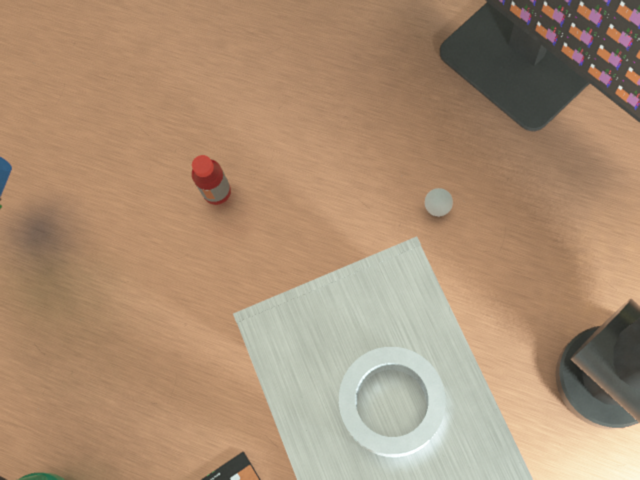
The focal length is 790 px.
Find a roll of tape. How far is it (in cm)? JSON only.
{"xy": [408, 367], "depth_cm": 83.1}
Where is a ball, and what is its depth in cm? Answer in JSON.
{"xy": [438, 202], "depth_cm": 118.7}
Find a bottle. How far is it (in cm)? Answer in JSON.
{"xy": [210, 180], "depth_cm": 118.0}
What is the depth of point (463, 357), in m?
0.876
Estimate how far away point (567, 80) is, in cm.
126.6
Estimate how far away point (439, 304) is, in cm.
89.7
